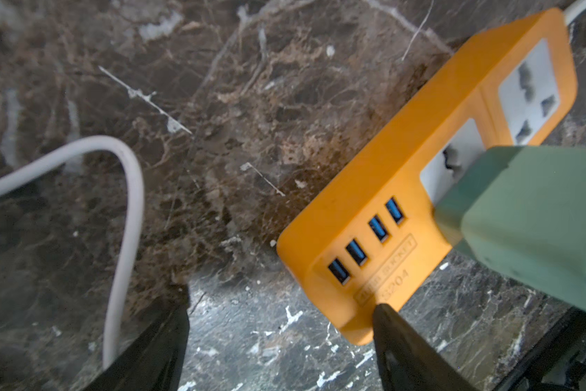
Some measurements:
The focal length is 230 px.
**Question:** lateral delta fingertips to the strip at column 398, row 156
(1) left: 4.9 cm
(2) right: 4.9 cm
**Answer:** (2) right: 4.9 cm

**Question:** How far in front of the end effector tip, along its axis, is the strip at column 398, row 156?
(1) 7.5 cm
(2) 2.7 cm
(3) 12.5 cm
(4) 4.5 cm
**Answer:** (2) 2.7 cm

